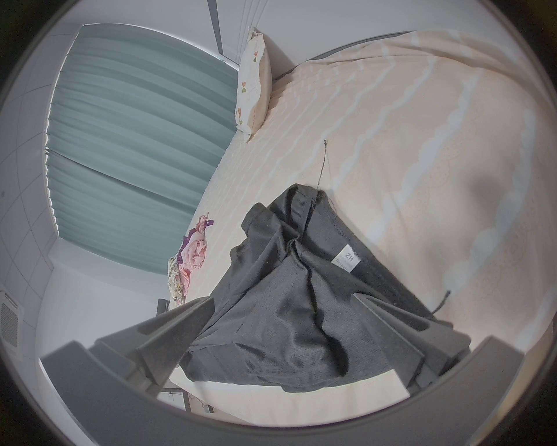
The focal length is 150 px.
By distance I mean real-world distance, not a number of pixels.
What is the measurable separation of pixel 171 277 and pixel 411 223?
2.998 ft

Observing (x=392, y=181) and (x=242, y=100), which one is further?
(x=242, y=100)

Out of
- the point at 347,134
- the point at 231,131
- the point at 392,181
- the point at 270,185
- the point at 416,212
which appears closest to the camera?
the point at 416,212

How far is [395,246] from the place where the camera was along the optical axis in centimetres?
9.7

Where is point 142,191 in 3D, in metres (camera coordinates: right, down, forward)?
(-1.590, -0.379, 1.360)

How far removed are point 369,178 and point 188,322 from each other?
7.10 inches

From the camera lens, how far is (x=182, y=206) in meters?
1.666

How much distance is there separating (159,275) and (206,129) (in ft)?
8.722

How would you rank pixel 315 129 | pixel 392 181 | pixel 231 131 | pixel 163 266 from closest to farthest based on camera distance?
pixel 392 181
pixel 315 129
pixel 231 131
pixel 163 266

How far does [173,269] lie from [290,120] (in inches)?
33.26

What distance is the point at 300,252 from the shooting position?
148 millimetres

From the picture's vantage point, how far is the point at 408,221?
0.093 metres

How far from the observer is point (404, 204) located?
0.099 m

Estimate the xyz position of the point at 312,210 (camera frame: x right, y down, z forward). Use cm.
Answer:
(4.0, -1.5, 17.3)

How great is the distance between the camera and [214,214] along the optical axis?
23.96 inches

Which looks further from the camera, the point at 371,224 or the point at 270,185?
the point at 270,185

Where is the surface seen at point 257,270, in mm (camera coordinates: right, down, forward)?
(-26, 59, 183)

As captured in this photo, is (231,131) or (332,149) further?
(231,131)

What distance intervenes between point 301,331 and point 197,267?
22.42 inches

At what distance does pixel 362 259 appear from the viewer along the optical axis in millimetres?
114

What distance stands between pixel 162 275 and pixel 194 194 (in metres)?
1.931

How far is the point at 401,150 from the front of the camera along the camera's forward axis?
10.9 centimetres

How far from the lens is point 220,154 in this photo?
144.4 cm
